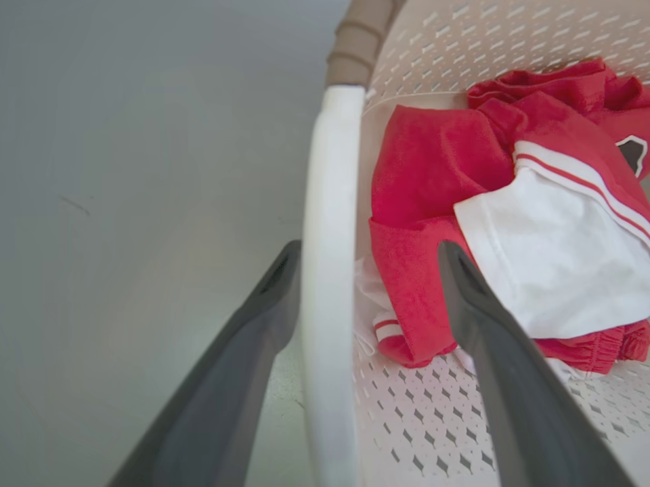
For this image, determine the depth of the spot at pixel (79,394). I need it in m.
0.220
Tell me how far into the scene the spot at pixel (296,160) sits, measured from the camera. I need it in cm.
20.8
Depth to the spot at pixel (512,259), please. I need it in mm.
148
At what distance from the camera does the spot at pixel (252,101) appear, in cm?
19.6
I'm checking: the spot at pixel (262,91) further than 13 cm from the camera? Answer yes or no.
Yes.
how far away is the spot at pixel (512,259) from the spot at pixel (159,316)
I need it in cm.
20.7
